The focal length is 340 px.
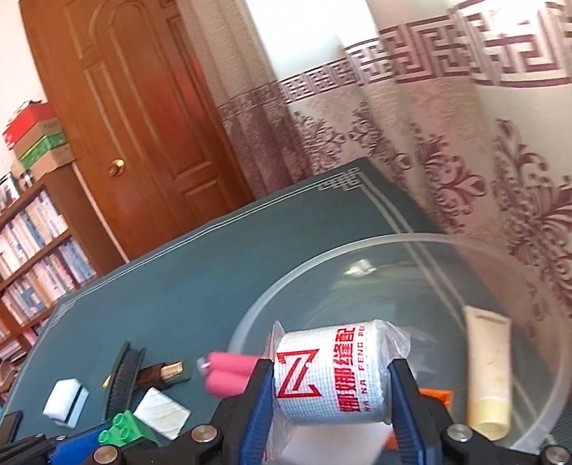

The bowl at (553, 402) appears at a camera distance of 0.114 metres.
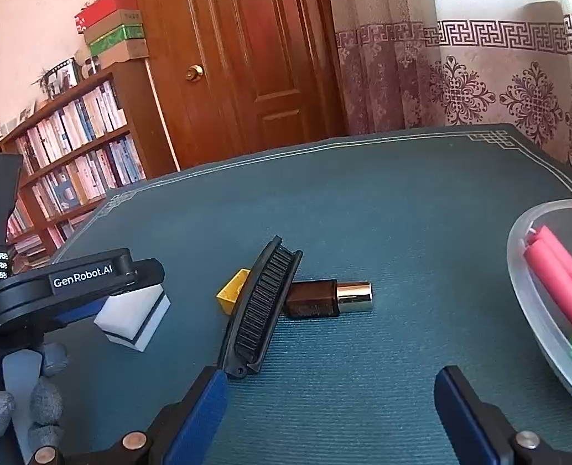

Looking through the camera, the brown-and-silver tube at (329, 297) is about 0.216 metres away.
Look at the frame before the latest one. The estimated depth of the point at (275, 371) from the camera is 0.110 metres.
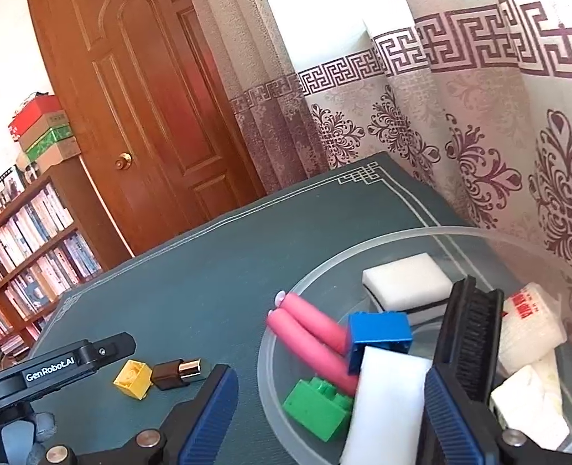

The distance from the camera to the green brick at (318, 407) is 0.155 metres.
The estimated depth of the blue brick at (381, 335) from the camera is 0.161 metres.
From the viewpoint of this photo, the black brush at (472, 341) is 0.132 metres away.
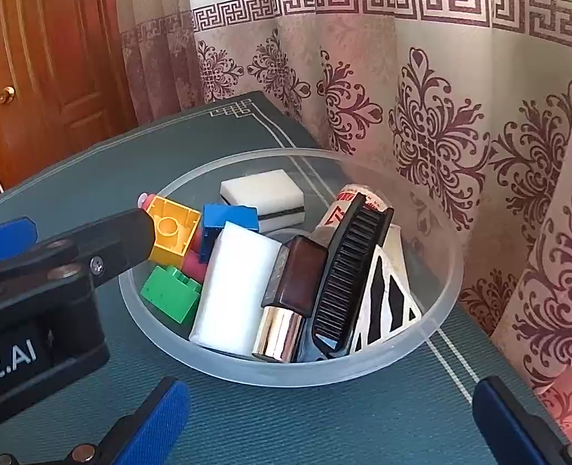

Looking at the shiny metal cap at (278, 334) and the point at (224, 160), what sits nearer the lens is the shiny metal cap at (278, 334).
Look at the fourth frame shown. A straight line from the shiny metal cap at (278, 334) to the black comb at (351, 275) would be 0.049 metres long.
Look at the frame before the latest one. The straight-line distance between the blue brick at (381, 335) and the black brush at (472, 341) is 0.046 metres.
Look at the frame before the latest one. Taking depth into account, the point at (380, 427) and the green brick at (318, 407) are 0.037 metres apart.
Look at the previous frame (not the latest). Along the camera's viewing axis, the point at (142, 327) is 0.405 metres out.
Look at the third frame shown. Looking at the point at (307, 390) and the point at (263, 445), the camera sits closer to the point at (307, 390).
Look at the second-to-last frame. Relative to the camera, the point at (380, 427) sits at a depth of 0.127 metres.
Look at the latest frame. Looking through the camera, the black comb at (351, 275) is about 0.170 metres away.
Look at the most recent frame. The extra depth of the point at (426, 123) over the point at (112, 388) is 0.032 metres.
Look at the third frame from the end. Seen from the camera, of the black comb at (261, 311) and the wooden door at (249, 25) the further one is the wooden door.
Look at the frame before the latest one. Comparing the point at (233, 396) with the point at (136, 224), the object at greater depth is the point at (136, 224).
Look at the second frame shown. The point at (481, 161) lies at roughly 0.378 metres from the camera.
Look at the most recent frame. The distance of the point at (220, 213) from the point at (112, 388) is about 0.133 metres.
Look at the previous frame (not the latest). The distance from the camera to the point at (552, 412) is 0.096 metres.
